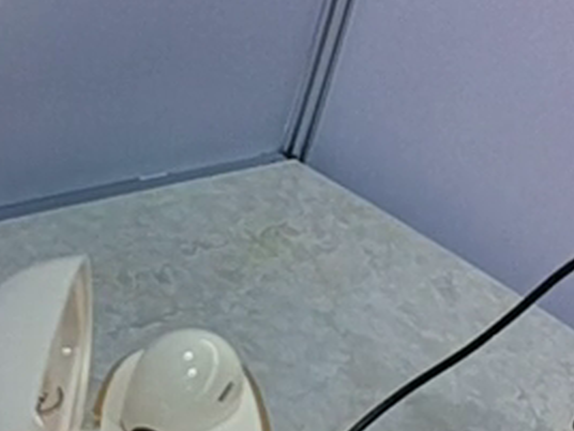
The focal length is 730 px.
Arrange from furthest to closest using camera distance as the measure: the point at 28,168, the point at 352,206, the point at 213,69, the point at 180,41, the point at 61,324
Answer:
the point at 352,206 > the point at 213,69 > the point at 180,41 > the point at 28,168 > the point at 61,324

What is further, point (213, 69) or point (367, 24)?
point (367, 24)

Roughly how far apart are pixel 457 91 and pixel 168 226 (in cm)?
42.7

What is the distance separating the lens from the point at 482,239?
0.939 meters

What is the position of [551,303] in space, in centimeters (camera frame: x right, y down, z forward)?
(34.3, 11.0, 90.0)

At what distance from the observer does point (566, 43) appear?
2.715 ft

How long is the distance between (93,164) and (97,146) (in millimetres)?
21

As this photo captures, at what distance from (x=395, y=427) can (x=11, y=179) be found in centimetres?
43.7

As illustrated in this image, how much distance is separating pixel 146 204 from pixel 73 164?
3.55 inches

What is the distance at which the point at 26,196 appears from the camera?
0.720 meters

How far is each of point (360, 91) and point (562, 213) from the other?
0.328 meters

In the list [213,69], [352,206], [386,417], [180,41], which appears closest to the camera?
[386,417]

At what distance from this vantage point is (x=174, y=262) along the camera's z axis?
686mm

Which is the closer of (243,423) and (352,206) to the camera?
(243,423)

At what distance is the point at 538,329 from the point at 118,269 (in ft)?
1.540

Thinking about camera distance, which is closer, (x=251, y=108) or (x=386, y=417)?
(x=386, y=417)

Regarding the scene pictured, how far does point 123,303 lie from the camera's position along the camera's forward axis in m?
0.605

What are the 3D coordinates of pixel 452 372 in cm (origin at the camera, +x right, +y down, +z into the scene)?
(15.8, 14.4, 66.4)

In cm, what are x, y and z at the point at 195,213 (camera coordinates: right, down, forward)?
(-9.9, -0.2, 79.0)

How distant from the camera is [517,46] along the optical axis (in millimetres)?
867

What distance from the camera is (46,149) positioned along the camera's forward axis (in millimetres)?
711

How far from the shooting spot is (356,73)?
1.016m

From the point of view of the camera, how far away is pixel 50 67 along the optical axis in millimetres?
667
